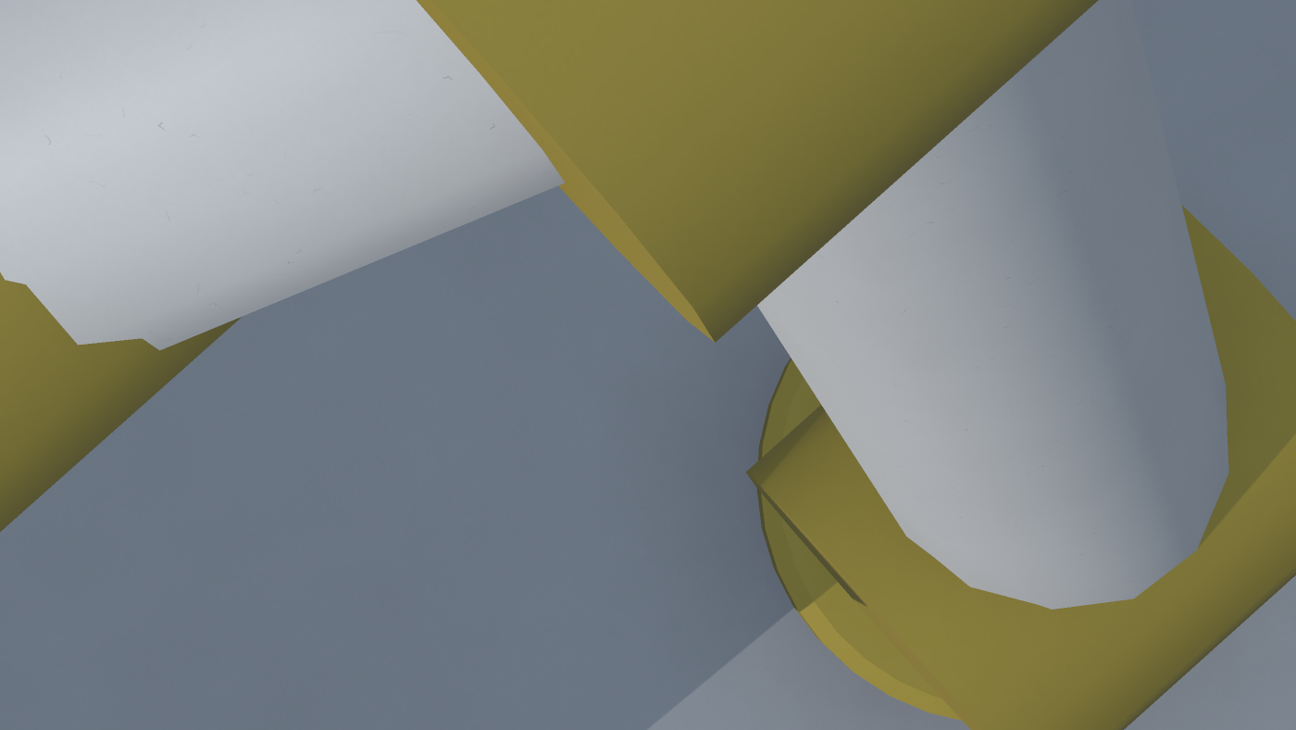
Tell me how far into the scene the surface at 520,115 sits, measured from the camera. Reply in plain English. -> The camera sees the surface at 520,115 at a depth of 15.7 inches.
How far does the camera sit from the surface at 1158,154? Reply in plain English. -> Measured from the camera, the surface at 1158,154 is 21.3 inches away.
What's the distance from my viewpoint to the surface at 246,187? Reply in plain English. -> From the viewpoint of this photo, the surface at 246,187 is 16.5 inches away.
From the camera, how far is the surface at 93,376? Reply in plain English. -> In this image, the depth of the surface at 93,376 is roughly 17.5 inches.
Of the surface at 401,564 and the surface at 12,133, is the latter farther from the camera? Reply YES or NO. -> NO
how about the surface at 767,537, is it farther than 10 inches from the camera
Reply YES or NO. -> YES
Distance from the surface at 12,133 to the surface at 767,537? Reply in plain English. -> The 3D distance between the surface at 767,537 and the surface at 12,133 comes to 17.9 inches.
